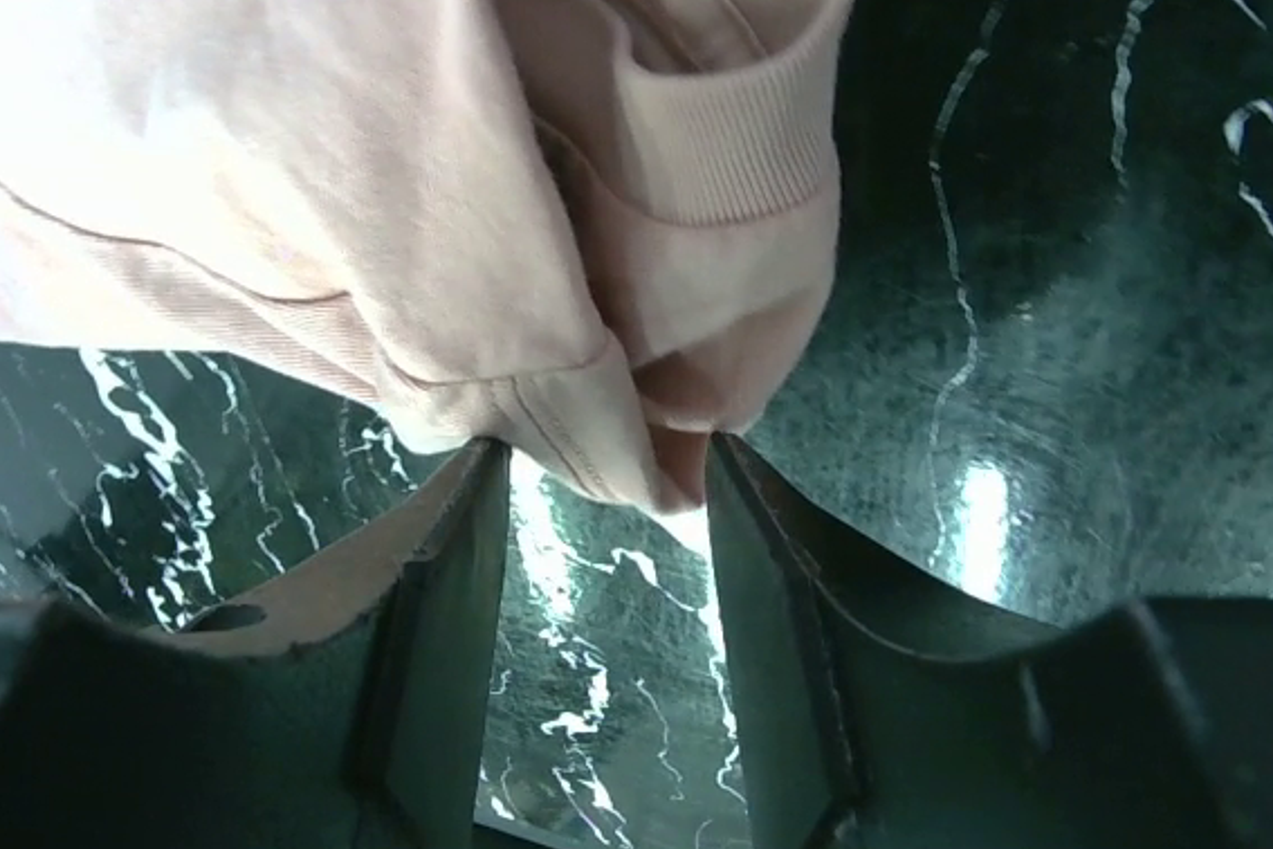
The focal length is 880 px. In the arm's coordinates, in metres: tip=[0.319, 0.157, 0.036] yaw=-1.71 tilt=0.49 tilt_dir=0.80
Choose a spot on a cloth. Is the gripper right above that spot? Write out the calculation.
Cloth: pixel (409, 99)
Going straight down, the gripper lands at: (604, 449)
Error right in the picture ≈ -0.033 m
Error up in the picture ≈ 0.055 m
Picture right, in the arm's axes = (cos(yaw), sin(yaw)) = (cos(-1.71), sin(-1.71)) = (-0.139, -0.990)
Picture up, in the arm's axes = (-sin(yaw), cos(yaw)) = (0.990, -0.139)
Move = error right × picture right + error up × picture up = -0.033 × (-0.139, -0.990) + 0.055 × (0.990, -0.139) = (0.059, 0.025) m
Goal = tip + move = (0.319, 0.157) + (0.059, 0.025) = (0.378, 0.182) m
Length of the move = √(0.059² + 0.025²) = 0.064 m
Lined up (within 0.02 m)? 0.064 ≥ 0.02, so no
